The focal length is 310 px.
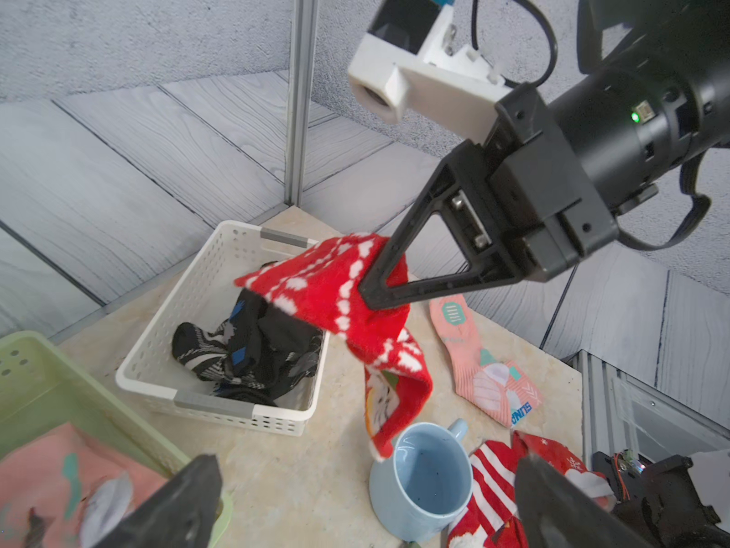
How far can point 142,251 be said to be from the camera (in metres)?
0.482

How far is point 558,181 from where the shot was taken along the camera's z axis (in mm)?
111

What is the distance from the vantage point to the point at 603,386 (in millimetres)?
582

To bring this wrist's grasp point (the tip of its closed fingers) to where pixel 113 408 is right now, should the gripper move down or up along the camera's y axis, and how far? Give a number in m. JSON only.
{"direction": "down", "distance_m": 0.070}

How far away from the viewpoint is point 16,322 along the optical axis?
365 millimetres

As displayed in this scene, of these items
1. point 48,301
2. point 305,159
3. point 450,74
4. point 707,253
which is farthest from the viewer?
point 305,159

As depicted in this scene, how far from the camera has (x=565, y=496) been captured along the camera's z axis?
0.070m

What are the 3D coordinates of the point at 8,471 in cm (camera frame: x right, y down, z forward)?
(-28.4, 14.7, 23.0)

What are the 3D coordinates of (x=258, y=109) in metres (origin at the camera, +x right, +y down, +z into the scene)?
(-0.199, -0.283, 0.580)

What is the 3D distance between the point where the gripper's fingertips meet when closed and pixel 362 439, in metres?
0.340

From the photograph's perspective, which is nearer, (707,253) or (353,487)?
(353,487)

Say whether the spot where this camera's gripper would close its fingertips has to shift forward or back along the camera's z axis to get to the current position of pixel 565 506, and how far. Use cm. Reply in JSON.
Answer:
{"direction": "back", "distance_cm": 2.4}

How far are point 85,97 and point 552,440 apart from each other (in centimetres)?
74.4

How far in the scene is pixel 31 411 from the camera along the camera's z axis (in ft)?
1.061

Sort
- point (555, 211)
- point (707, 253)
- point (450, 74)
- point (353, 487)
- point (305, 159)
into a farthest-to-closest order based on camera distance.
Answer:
1. point (305, 159)
2. point (707, 253)
3. point (353, 487)
4. point (450, 74)
5. point (555, 211)

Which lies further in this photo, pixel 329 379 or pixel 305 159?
pixel 305 159

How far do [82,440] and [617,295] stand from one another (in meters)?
0.815

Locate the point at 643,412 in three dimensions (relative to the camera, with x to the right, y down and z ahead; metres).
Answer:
(0.510, 0.237, 0.561)

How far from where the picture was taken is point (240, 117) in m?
0.552

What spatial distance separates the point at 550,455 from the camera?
0.427 metres

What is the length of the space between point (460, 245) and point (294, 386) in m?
0.301

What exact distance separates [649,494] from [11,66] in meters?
0.774

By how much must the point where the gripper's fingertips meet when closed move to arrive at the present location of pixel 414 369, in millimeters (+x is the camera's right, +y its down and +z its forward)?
(29, -7, 69)

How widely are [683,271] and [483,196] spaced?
62.1 cm

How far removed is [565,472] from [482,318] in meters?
0.280

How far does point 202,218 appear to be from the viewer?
22.28 inches

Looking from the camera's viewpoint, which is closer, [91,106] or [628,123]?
[628,123]
